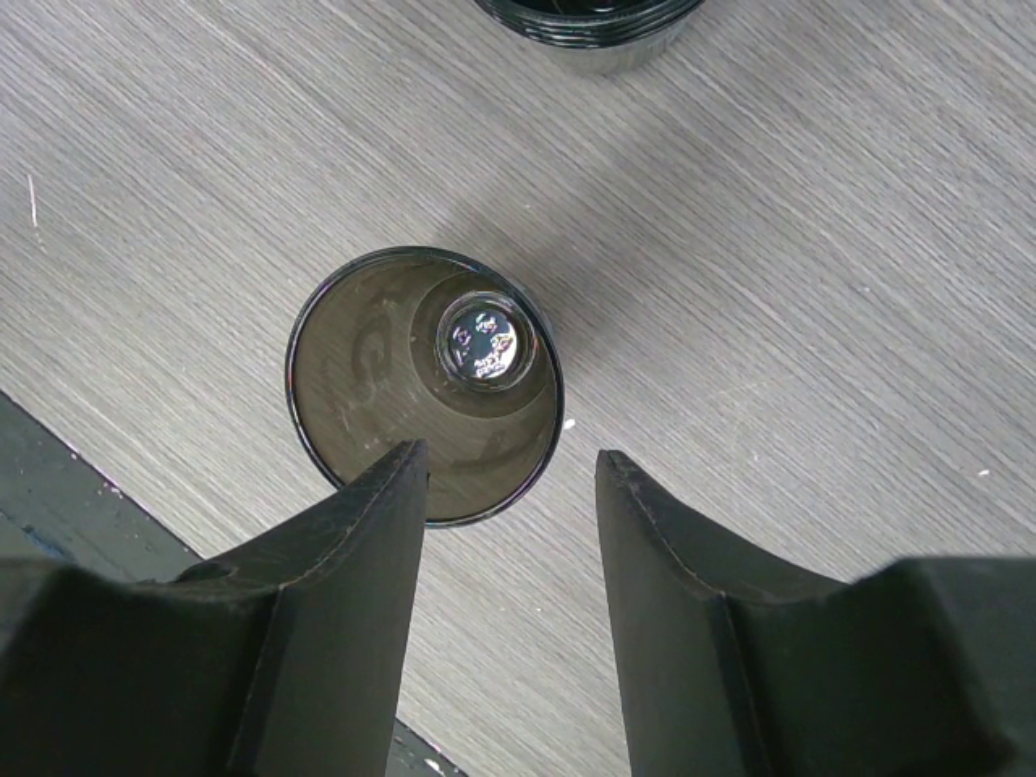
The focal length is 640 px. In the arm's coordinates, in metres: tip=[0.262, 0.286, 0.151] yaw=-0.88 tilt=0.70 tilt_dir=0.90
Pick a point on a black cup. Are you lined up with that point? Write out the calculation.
Black cup: at (415, 343)
Spot straight below the gripper: (566, 370)
Error right in the picture ~ -0.062 m
Error up in the picture ~ 0.013 m
Picture right, in the arm's axes = (cos(yaw), sin(yaw)) = (cos(-0.88), sin(-0.88)) = (0.637, -0.771)
Picture up, in the arm's axes = (-sin(yaw), cos(yaw)) = (0.771, 0.637)
Move = error right * picture right + error up * picture up = -0.062 * (0.637, -0.771) + 0.013 * (0.771, 0.637) = (-0.029, 0.056) m
New position = tip + move = (0.262, 0.286) + (-0.029, 0.056) = (0.233, 0.342) m
Length of the move = sqrt((-0.029)**2 + 0.056**2) = 0.063 m
Lined up (within 0.02 m)? 0.063 >= 0.02, so no
